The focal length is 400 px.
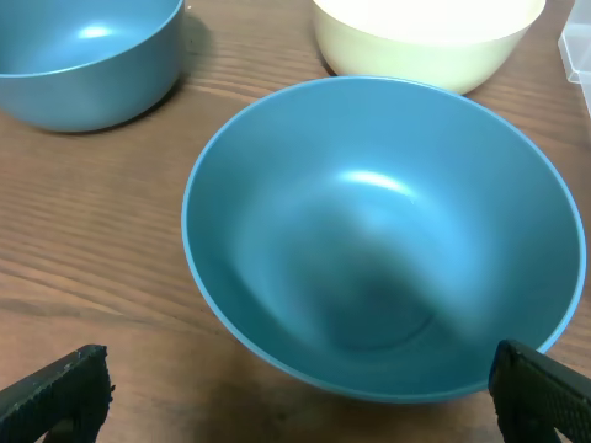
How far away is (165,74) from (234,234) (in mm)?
142

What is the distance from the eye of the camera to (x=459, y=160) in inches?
8.57

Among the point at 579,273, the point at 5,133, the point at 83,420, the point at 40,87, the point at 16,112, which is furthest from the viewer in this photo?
the point at 5,133

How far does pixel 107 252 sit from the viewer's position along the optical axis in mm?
231

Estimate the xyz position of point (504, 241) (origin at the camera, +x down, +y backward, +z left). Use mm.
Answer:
(10, -197, -103)

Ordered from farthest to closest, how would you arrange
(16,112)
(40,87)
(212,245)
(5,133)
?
(5,133) → (16,112) → (40,87) → (212,245)

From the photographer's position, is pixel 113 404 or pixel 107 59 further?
pixel 107 59

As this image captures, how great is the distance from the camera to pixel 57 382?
75 mm

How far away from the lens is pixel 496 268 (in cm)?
19.6

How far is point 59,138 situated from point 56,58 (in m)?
0.096

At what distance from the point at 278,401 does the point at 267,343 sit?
0.049m

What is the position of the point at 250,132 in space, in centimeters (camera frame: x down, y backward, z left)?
(-4.6, -20.8, 2.3)

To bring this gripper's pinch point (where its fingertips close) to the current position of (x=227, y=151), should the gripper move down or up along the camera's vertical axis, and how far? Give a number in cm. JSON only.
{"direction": "up", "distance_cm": 6.8}

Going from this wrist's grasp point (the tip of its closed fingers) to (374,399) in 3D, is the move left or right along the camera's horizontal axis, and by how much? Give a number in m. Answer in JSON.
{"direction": "right", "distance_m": 0.026}

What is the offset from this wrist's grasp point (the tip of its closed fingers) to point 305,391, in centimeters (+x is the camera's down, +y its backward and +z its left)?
(4.6, -9.1, -0.7)

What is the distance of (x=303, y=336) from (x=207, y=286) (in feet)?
0.227

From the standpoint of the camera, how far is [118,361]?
7.69 inches

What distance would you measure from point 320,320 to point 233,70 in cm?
22.6

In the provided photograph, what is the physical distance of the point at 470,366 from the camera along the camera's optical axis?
153mm

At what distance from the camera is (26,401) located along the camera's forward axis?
6.7 centimetres

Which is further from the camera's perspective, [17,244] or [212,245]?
[17,244]

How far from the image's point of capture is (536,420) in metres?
0.080

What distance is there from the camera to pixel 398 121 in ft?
0.747

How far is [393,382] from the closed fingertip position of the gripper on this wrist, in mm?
91

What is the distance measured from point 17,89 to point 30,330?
137 millimetres

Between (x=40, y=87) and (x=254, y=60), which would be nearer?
(x=40, y=87)

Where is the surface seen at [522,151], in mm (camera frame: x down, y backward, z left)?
(-33, -190, -108)
